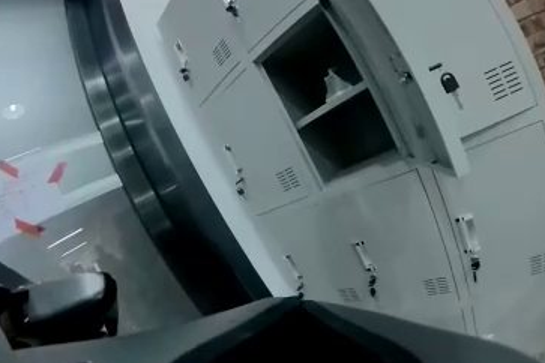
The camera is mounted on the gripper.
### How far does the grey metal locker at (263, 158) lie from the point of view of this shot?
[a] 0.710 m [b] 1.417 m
[a] 0.710 m

